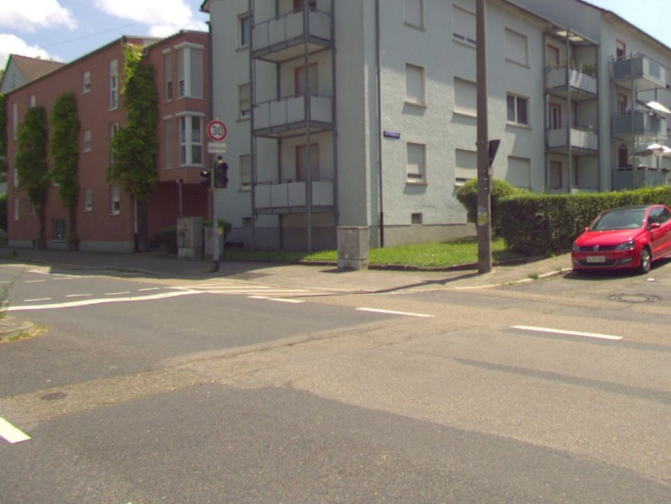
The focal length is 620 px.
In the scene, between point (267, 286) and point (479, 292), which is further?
point (267, 286)

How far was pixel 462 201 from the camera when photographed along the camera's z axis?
20824 millimetres

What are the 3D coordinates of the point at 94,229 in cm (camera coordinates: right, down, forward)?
(-1121, -107, 3076)

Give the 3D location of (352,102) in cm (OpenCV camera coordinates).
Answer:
(57, -481, 2053)

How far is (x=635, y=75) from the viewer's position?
2916cm

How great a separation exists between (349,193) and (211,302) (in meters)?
9.26

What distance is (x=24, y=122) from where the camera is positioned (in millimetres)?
35436

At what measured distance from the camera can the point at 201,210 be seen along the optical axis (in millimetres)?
30331

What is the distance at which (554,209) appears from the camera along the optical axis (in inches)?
643

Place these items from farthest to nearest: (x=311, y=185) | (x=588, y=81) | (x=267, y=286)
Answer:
(x=588, y=81), (x=311, y=185), (x=267, y=286)

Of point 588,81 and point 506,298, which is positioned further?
point 588,81

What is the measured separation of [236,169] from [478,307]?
1643cm

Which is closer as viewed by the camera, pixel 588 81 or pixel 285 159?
pixel 285 159

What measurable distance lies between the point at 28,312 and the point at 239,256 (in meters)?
11.8

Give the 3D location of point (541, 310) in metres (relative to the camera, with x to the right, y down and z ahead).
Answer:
(3.49, 0.98, 10.34)

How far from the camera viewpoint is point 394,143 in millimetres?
21160

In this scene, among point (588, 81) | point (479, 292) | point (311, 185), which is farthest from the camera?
point (588, 81)

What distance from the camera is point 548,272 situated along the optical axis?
14.6m

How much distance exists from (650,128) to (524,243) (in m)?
18.4

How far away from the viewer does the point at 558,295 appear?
11.7m

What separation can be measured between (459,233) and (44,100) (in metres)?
24.5

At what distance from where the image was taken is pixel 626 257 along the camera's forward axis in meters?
13.0

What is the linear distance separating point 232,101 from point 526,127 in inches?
513
